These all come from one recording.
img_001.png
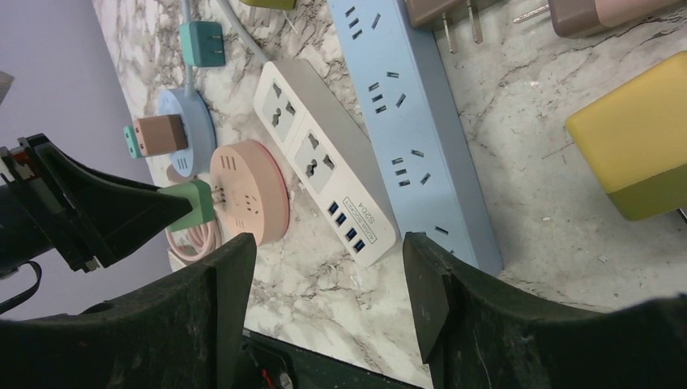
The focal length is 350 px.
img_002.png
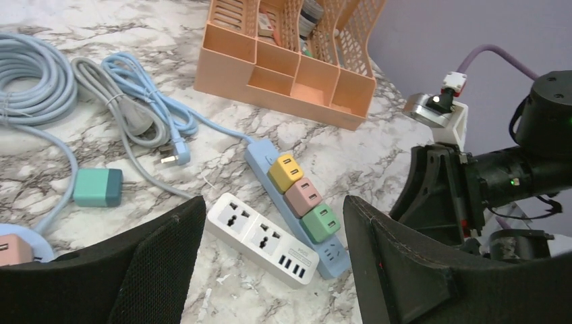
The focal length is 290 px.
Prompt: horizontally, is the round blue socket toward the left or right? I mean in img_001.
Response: Left.

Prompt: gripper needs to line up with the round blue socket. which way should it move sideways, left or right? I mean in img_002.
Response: Left.

